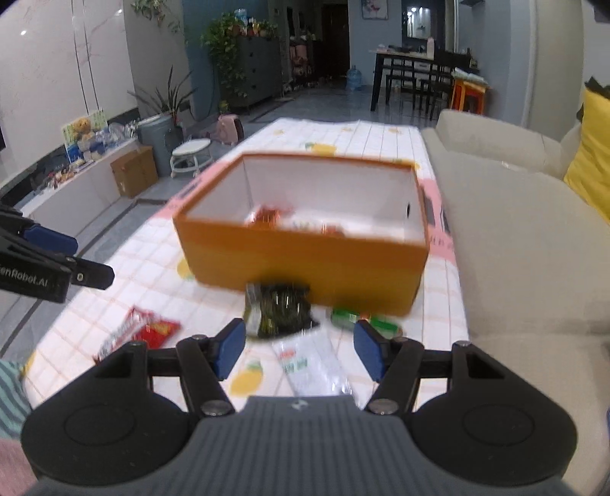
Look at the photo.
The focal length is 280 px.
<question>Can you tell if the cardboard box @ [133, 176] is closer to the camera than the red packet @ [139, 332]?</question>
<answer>No.</answer>
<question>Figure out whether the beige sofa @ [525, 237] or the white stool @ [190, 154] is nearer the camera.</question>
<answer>The beige sofa.</answer>
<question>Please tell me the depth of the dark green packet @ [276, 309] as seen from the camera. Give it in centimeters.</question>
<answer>30.9 centimeters.</answer>
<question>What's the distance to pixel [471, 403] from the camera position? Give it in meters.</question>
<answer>0.053 meters.</answer>
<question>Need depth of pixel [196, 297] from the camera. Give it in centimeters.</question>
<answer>36.4 centimeters.</answer>
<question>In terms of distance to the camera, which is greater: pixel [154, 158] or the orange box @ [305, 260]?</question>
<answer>Pixel [154, 158].</answer>
